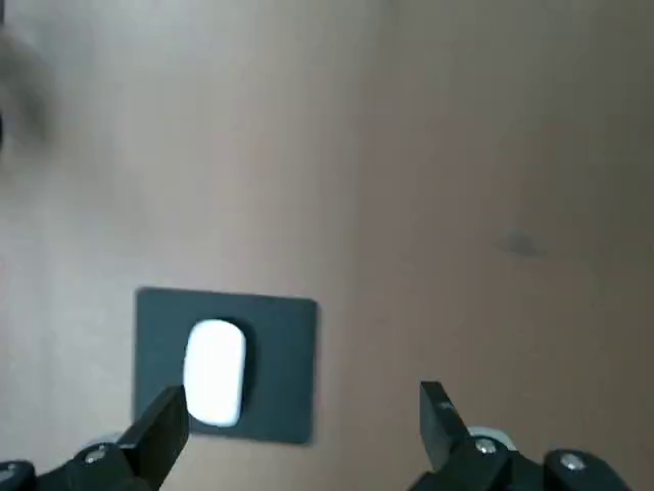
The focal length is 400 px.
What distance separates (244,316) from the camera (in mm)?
433

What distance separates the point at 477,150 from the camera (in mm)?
407

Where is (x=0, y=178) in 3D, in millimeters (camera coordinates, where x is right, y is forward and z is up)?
(-375, 449, 79)

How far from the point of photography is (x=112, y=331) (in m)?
0.445

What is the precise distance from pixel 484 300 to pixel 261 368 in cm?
25.1

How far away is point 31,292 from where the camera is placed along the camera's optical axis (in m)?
0.451

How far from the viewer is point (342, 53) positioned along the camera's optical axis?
414 millimetres

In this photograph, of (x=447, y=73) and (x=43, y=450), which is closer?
(x=447, y=73)

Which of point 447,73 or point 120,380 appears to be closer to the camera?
point 447,73

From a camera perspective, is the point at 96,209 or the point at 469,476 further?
the point at 96,209

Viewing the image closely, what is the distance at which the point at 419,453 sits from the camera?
0.425 m

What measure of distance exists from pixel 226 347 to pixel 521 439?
32.8 centimetres

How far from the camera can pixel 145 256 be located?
17.29 inches

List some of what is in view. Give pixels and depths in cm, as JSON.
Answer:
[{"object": "mouse", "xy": [217, 370], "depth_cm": 42.0}]

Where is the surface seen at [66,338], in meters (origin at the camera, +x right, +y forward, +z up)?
(-0.300, 0.450, -0.104)

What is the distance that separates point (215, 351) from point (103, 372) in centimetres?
14.2

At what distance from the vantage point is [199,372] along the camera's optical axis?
0.422 m

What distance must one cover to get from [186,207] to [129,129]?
4.25 inches
